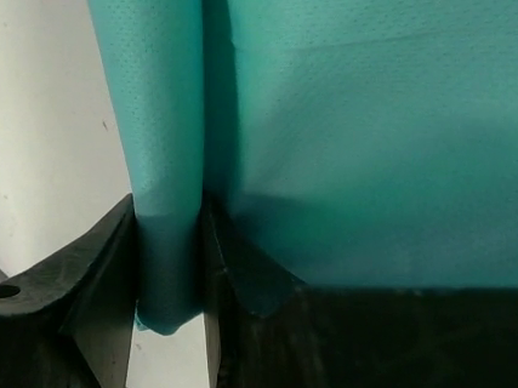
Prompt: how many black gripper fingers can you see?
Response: Two black gripper fingers are visible.

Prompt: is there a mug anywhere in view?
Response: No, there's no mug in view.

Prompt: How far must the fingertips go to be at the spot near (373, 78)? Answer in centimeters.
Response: 7.6

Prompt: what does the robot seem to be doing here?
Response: It looks like it's handling a piece of teal fabric, maybe folding or lifting it.

